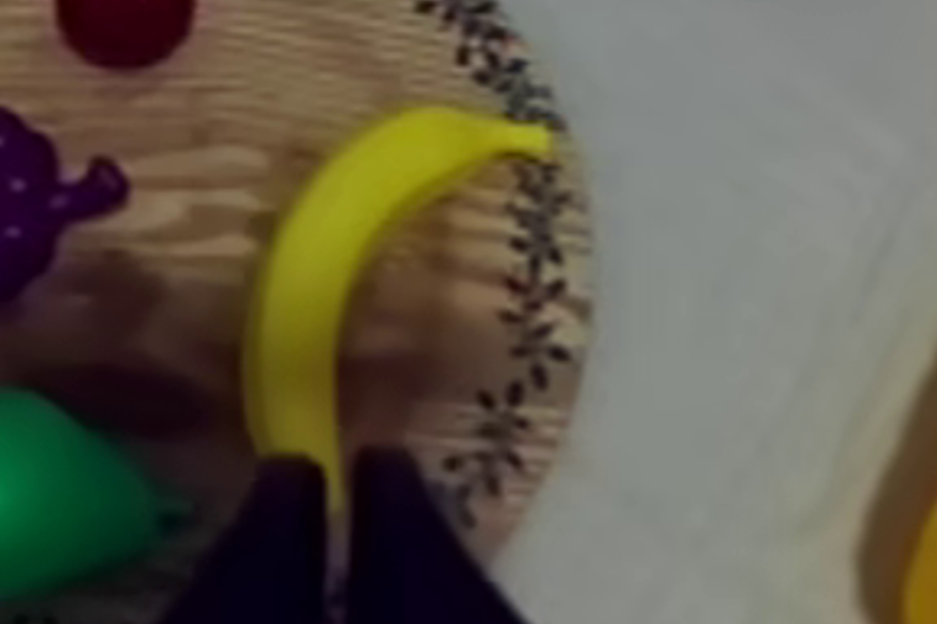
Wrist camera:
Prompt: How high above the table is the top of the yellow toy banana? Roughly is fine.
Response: 4 cm

